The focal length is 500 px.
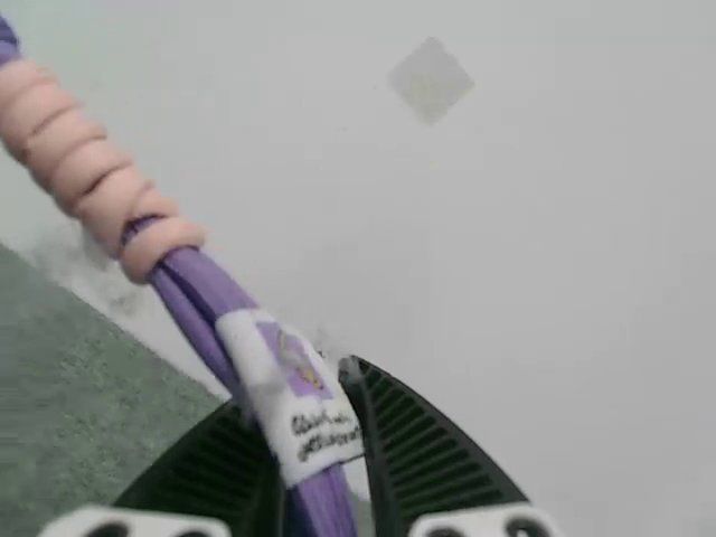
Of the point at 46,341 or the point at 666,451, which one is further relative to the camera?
the point at 666,451

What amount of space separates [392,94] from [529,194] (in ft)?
0.516

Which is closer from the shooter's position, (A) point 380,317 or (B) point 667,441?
(A) point 380,317

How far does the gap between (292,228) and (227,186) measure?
0.067 m

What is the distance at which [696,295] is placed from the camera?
1.666 feet

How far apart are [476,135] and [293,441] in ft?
1.336

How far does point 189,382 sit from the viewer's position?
1.549 ft

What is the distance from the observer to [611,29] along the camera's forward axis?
17.63 inches

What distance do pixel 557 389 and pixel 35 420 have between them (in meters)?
0.450

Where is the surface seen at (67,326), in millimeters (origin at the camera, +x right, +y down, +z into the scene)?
(-244, 46, 410)

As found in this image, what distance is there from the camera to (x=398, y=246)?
472 millimetres

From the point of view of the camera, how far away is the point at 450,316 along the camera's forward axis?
0.491m

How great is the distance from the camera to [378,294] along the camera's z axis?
0.480 meters

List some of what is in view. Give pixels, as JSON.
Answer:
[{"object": "tag", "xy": [300, 410]}]

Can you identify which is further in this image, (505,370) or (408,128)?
(505,370)

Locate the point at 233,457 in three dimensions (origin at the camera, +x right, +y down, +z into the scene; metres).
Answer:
(-0.025, 0.034, 0.091)

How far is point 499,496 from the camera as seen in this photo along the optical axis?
0.080 metres

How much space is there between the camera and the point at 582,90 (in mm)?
457
